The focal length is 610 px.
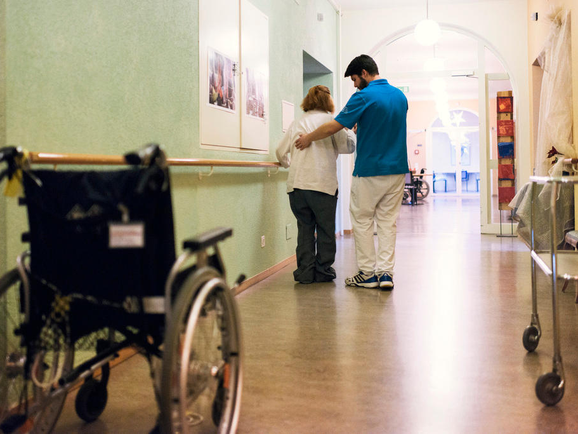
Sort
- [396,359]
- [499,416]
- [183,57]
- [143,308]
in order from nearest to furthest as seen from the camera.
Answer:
1. [143,308]
2. [499,416]
3. [396,359]
4. [183,57]

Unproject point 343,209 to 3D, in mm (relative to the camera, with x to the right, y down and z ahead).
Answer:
(780, -109, 8707)

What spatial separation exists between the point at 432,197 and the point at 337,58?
11.6 m

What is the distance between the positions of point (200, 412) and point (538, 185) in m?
2.38

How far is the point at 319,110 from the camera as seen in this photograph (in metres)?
4.78

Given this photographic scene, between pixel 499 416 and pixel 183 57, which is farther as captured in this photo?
pixel 183 57

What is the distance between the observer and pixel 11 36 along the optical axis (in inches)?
80.9

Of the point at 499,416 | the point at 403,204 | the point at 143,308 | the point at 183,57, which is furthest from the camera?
the point at 403,204

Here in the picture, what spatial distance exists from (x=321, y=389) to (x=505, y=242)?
5.49m

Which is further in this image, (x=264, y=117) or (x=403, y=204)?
(x=403, y=204)

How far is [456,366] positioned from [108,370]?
149 cm

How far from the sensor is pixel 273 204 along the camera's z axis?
17.1 ft

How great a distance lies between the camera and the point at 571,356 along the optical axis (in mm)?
2821

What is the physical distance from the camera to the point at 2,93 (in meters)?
2.03

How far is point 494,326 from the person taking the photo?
11.1ft

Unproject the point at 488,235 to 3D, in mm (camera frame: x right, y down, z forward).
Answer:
(2640, 244, 8109)

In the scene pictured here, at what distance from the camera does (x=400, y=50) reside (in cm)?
1231

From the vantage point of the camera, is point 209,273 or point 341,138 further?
point 341,138

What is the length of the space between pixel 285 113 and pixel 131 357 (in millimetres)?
3330

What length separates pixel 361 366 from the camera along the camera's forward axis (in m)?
2.71

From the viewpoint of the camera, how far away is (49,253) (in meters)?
1.60

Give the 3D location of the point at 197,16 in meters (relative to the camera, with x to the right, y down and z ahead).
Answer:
(-0.55, -1.19, 3.60)

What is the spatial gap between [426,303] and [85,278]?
2.84 metres
